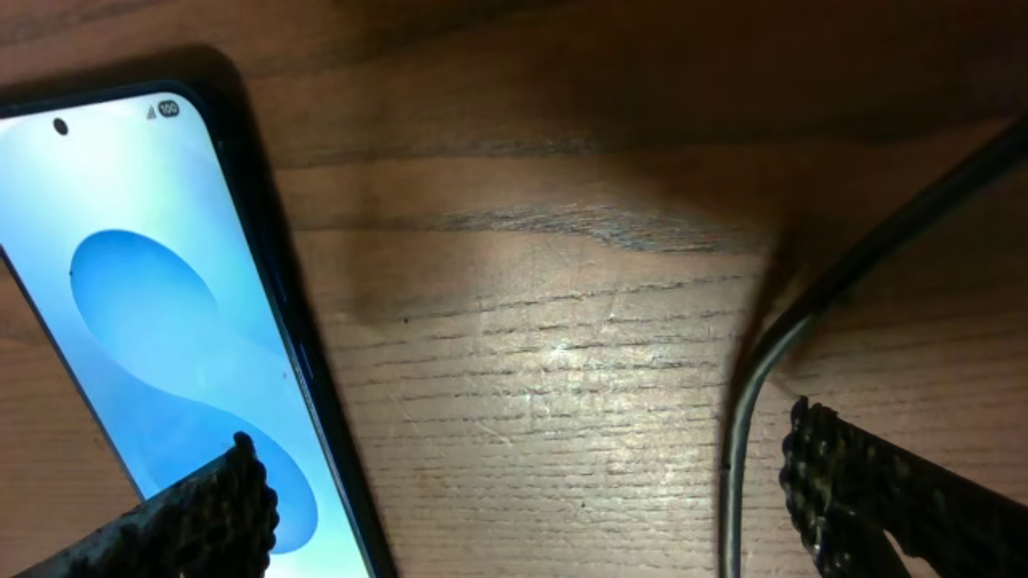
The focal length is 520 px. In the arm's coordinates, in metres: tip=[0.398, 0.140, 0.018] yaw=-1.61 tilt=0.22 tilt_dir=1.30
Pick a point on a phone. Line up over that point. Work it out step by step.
Phone: at (145, 249)
Where the gripper would land: (534, 396)
Offset right in the picture ≈ -0.085 m
Offset up in the picture ≈ 0.032 m
Picture right, in the arm's axes = (cos(yaw), sin(yaw)) = (cos(-1.61), sin(-1.61)) = (-0.039, -0.999)
Picture up, in the arm's axes = (-sin(yaw), cos(yaw)) = (0.999, -0.039)
Move = offset right × picture right + offset up × picture up = -0.085 × (-0.039, -0.999) + 0.032 × (0.999, -0.039) = (0.035, 0.084) m
Goal = tip + move = (0.398, 0.140) + (0.035, 0.084) = (0.433, 0.224) m
Distance to move = √(0.035² + 0.084²) = 0.091 m
Lined up already (within 0.02 m)? 0.091 ≥ 0.02, so no
